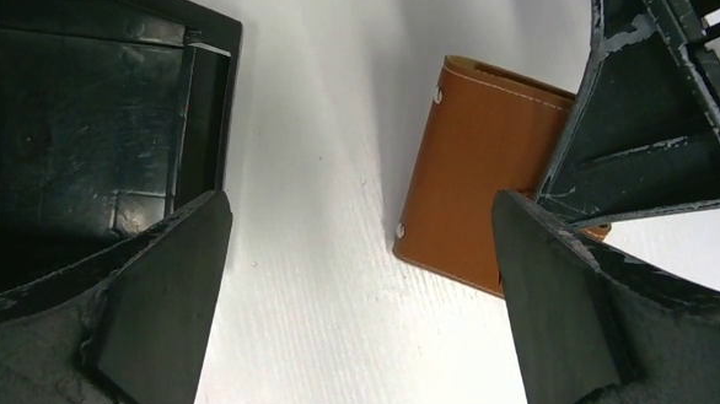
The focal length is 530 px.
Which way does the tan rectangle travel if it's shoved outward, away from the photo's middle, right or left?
Right
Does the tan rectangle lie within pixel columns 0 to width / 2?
No
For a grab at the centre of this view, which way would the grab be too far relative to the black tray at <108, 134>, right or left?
Right
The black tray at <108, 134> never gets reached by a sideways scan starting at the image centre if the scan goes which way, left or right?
Right
